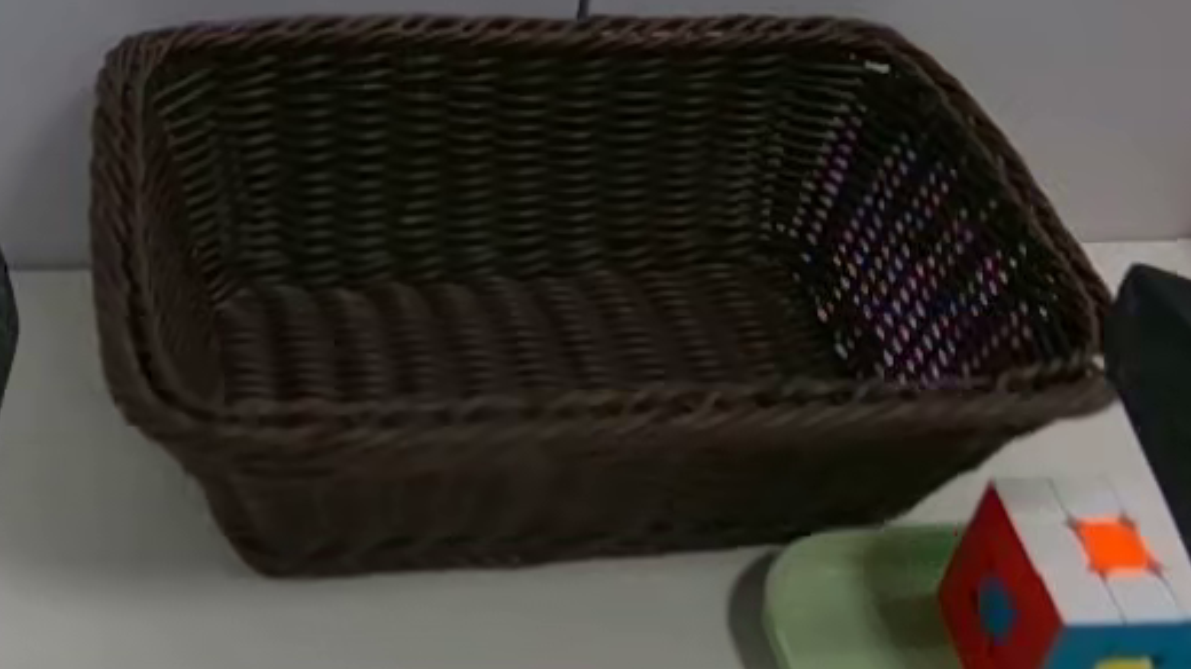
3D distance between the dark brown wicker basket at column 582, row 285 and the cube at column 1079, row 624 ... 0.226 meters
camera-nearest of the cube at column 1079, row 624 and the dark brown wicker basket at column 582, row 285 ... The cube
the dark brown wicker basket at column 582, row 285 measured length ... 0.295 meters
